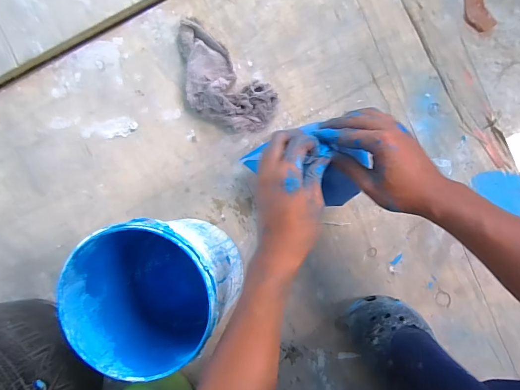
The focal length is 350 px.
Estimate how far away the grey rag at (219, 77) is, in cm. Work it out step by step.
Edges: (176, 37), (271, 121)
Real size ≈ 19.0 cm
Size in pixels = √((271 - 176)² + (121 - 37)²) = 127 px
Distance = focal length × real size / size in pixels = 350 × 19.0 / 127 = 52.4 cm
